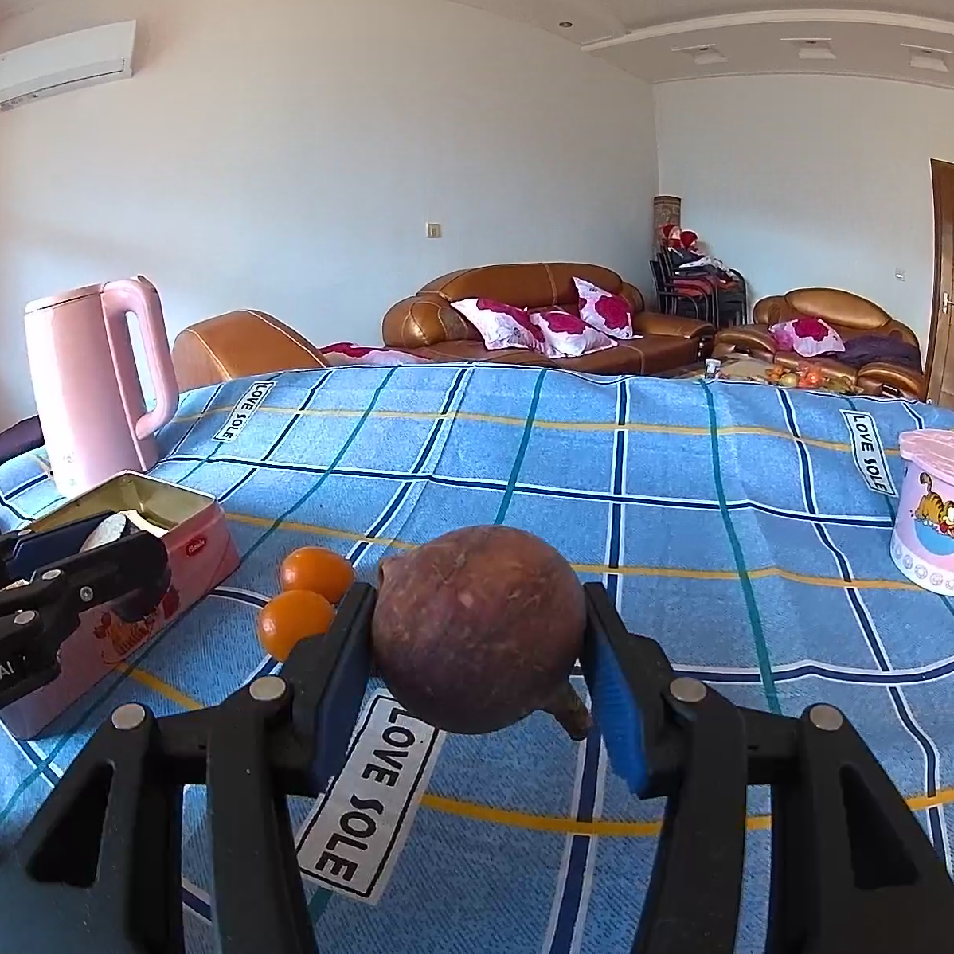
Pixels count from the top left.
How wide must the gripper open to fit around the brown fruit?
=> 4.3 cm
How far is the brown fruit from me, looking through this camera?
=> 8.6 cm
